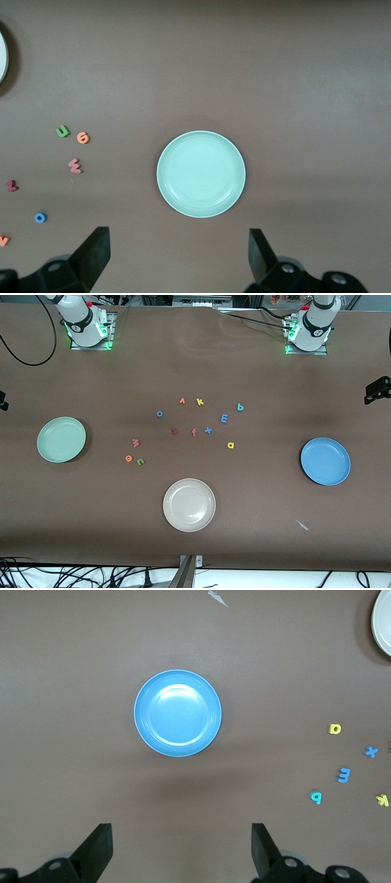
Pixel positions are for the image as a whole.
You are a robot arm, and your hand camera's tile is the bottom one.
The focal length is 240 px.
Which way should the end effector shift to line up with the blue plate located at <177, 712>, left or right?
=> left
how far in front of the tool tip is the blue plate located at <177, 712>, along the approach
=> 398 millimetres
